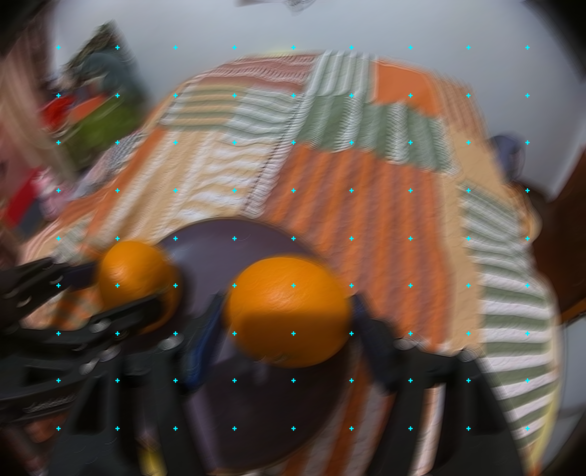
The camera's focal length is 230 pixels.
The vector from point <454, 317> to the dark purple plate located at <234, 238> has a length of 17.9 centimeters.
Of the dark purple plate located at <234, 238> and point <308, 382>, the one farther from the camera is the dark purple plate located at <234, 238>.
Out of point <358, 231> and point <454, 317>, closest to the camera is point <454, 317>.
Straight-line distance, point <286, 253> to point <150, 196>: 19.2 centimeters.
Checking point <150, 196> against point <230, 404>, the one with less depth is point <230, 404>.
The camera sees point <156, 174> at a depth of 24.3 centimeters.
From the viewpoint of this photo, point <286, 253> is 15.6 centimeters away.
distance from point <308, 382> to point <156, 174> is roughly 27.6 centimeters
